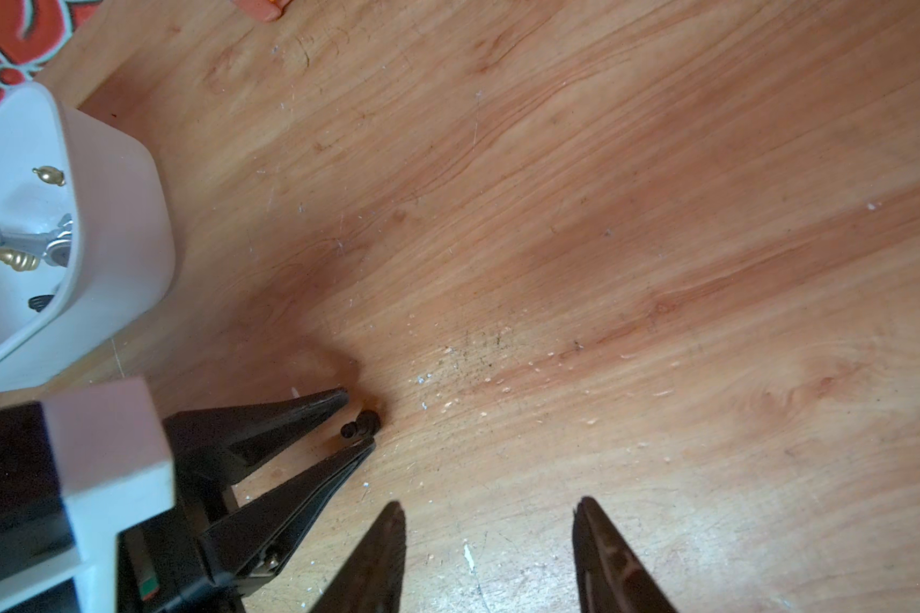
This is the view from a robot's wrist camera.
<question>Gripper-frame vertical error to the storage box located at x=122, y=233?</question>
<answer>up: 0.9 in</answer>
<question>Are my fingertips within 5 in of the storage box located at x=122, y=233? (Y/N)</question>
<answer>N</answer>
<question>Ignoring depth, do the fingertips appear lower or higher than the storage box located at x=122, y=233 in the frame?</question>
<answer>lower</answer>
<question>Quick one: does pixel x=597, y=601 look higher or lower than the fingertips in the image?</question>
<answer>lower</answer>
